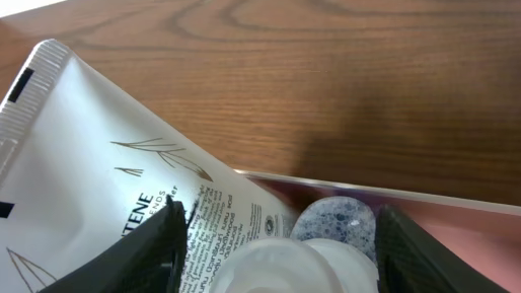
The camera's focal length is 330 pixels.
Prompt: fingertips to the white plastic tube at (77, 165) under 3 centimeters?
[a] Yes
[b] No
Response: b

